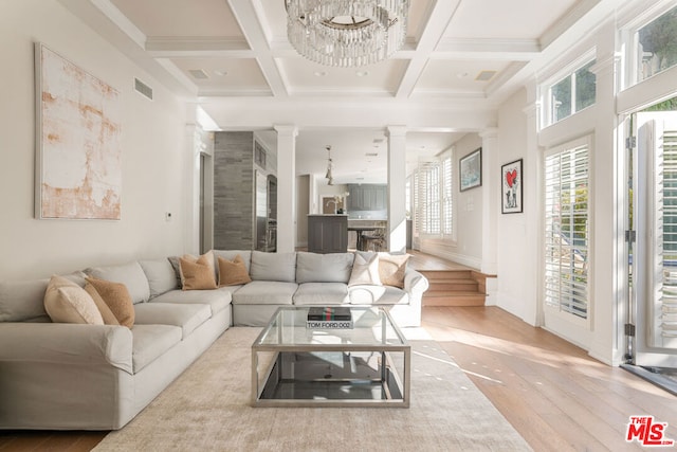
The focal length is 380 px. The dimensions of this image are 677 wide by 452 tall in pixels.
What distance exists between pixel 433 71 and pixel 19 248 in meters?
4.59

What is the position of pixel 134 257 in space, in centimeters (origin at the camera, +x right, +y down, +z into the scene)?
(-234, 36, 432)

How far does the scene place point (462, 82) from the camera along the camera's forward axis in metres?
5.08

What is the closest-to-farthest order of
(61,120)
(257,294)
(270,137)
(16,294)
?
(16,294) < (61,120) < (257,294) < (270,137)

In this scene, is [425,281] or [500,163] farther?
[500,163]

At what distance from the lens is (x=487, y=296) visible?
222 inches

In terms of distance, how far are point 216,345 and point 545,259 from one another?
12.4ft

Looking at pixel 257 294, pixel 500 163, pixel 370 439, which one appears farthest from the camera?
pixel 500 163

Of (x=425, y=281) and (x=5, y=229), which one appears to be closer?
(x=5, y=229)

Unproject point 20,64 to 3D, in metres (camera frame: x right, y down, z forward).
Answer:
(-2.34, -1.19, 2.77)

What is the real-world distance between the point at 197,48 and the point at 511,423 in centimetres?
440

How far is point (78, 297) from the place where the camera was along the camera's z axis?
93.9 inches

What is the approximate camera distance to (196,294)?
12.8 feet

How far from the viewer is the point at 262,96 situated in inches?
216

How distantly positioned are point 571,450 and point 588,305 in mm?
2027

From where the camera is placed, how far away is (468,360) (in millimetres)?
3316

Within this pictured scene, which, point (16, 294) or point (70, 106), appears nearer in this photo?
point (16, 294)

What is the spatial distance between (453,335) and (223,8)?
396 centimetres

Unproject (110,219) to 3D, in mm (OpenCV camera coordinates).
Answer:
(-2317, -65, 3820)

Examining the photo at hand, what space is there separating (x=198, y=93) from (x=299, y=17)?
3.31m

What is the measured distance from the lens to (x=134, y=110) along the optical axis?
4316 millimetres

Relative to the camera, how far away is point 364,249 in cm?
1045

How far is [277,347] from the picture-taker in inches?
93.4
